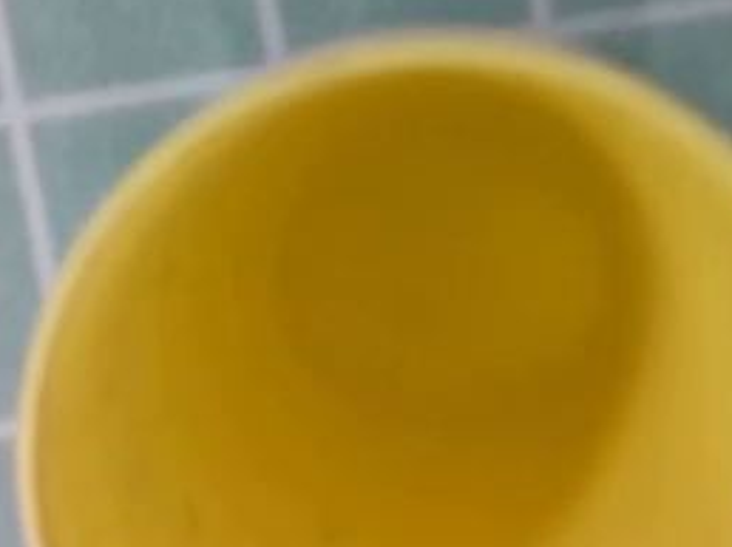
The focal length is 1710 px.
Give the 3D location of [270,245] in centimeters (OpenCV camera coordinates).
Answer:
(-1.4, -0.4, 25.1)

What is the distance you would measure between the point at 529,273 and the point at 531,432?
0.076 feet

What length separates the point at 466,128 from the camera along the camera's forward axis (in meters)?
0.249

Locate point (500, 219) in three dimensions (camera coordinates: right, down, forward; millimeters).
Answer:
(20, -8, 252)

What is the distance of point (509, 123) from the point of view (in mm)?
248

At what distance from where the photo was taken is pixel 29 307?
26.5 cm

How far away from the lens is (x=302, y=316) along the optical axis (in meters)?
0.255

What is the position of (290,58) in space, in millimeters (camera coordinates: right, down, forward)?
(-11, -32, 253)

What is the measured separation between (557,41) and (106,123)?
0.225 ft

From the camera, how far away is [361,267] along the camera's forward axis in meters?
0.255

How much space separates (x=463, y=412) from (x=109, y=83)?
7.2 centimetres

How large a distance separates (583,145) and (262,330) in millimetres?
53

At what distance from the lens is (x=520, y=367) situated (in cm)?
25.6

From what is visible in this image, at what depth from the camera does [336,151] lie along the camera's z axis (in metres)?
0.250

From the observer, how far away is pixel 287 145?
248 millimetres

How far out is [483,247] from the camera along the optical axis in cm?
25.3
